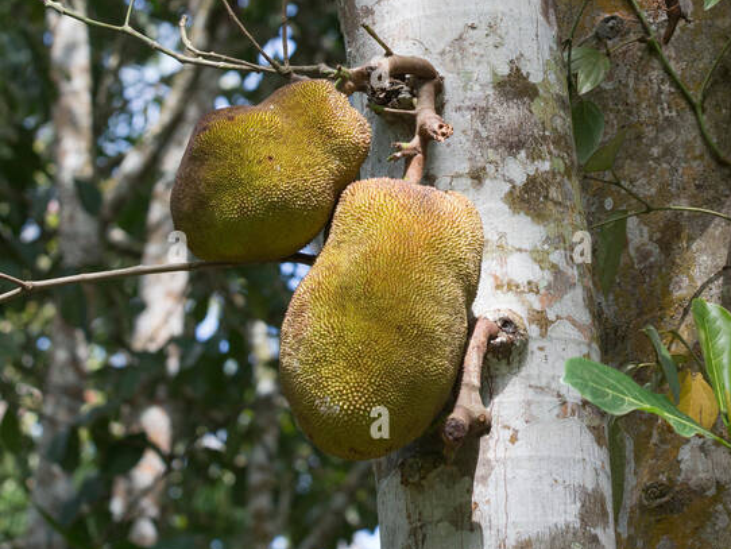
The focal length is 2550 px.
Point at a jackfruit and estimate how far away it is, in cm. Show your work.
Position in the image: (381, 320)
Opposite edges: (332, 455), (426, 188)
Apparent size = sqrt((426 - 332)^2 + (455 - 188)^2) = 283 px
Physical size: about 33.8 cm
Distance = focal length * physical size / apparent size = 2550 * 33.8 / 283 = 304.6 cm
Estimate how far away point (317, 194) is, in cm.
329.0
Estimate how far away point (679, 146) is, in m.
3.999
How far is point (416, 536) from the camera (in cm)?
305.5
